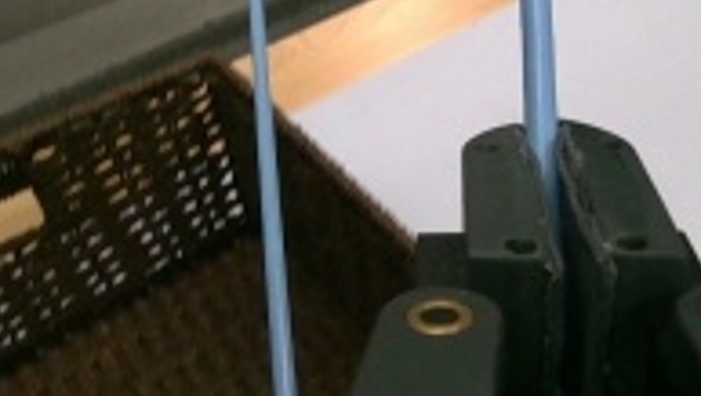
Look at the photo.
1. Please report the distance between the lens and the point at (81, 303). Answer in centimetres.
40.4
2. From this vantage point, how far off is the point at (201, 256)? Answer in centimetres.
42.9
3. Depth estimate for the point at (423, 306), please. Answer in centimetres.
7.3
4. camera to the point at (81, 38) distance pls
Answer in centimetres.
157.7
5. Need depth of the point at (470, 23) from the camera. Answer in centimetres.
58.7
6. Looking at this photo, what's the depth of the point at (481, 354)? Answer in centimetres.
6.6
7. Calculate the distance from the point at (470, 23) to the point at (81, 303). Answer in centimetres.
34.0
